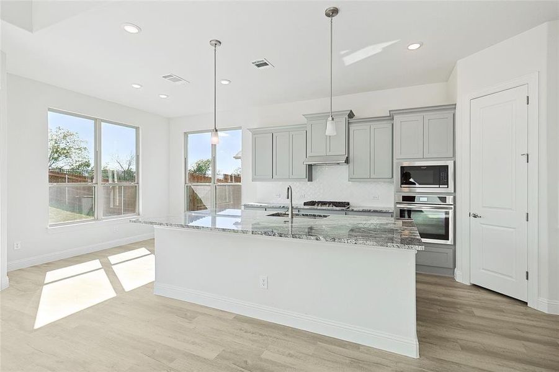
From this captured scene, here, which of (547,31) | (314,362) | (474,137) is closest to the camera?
(314,362)

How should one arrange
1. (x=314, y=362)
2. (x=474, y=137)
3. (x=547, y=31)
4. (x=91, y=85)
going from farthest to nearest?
(x=91, y=85) → (x=474, y=137) → (x=547, y=31) → (x=314, y=362)

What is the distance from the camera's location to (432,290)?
341 centimetres

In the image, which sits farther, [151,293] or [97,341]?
[151,293]

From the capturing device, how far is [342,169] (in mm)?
5148

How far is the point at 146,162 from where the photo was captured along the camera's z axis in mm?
6336

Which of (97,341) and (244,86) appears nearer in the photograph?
(97,341)

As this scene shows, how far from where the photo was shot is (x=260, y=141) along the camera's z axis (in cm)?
552

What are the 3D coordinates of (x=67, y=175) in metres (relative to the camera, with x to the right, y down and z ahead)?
(-3.67, -0.18, 4.94)

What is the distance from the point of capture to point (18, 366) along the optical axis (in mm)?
2014

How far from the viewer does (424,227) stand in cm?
404

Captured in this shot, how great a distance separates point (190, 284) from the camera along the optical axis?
120 inches

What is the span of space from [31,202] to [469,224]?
6.24 m

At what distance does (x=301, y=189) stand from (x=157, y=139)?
364cm

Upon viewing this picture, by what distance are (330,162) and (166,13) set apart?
3098mm

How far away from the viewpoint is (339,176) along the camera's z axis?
518cm

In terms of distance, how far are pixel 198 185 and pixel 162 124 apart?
1708mm

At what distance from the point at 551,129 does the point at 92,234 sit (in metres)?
6.74

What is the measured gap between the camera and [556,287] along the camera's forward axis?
9.21ft

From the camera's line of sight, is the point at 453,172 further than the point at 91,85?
No

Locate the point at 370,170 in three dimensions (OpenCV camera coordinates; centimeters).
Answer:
(147, -26, 461)

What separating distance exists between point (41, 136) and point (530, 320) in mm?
6688

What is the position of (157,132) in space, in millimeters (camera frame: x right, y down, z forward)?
(-2841, -1247, 6629)
